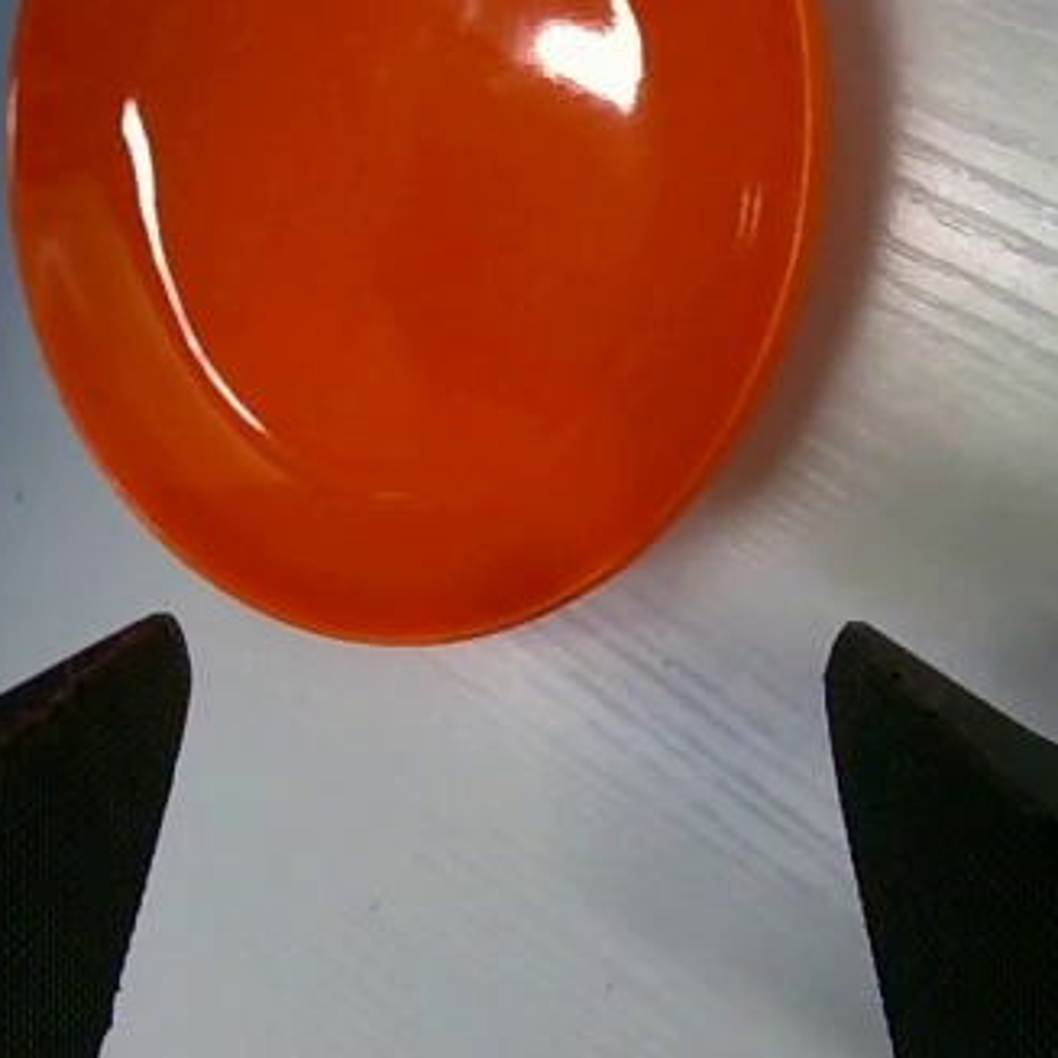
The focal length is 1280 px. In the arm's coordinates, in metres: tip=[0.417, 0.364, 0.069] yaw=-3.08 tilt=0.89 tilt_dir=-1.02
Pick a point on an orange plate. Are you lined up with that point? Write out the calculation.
Orange plate: at (418, 111)
Going straight down, the gripper lands at: (682, 576)
Error right in the picture ≈ -0.041 m
Error up in the picture ≈ 0.071 m
Picture right, in the arm's axes = (cos(yaw), sin(yaw)) = (cos(-3.08), sin(-3.08)) = (-0.998, -0.062)
Picture up, in the arm's axes = (-sin(yaw), cos(yaw)) = (0.062, -0.998)
Move = error right × picture right + error up × picture up = -0.041 × (-0.998, -0.062) + 0.071 × (0.062, -0.998) = (0.045, -0.068) m
New position = tip + move = (0.417, 0.364) + (0.045, -0.068) = (0.462, 0.296) m
Distance to move = √(0.045² + (-0.068)²) = 0.082 m
Lined up (within 0.02 m)? 0.082 ≥ 0.02, so no
